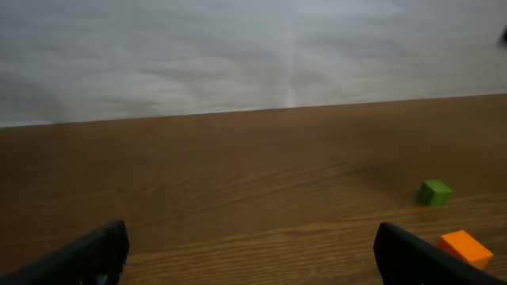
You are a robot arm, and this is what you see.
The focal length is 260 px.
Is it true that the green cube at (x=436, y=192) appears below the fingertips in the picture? no
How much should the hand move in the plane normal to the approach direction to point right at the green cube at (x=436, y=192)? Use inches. right 10.0 inches / down 5.7 inches
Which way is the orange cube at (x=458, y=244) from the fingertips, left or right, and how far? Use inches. right 7.2 inches
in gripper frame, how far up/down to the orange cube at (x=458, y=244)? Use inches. down 4.1 inches
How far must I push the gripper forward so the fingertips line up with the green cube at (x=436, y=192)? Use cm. 22.3 centimeters
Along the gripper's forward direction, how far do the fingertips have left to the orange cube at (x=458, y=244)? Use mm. 95 millimeters
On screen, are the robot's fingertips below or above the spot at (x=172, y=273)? above
